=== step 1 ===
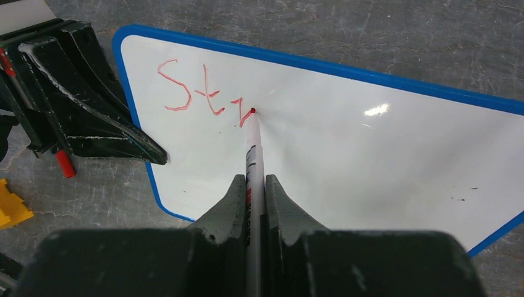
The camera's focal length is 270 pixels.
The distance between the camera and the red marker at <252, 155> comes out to fifteen centimetres.
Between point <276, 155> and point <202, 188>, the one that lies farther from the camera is point <202, 188>.
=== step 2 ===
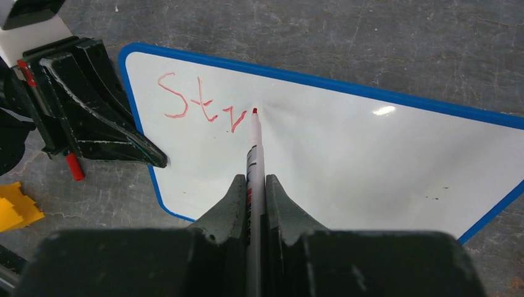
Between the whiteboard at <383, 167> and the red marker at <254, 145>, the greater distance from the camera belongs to the whiteboard.
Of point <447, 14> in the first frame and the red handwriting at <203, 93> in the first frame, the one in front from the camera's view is the red handwriting at <203, 93> in the first frame.
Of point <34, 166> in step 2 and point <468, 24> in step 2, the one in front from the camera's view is point <468, 24> in step 2.
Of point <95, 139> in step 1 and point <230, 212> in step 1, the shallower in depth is point <230, 212> in step 1.
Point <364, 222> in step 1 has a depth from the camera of twenty-four centimetres.
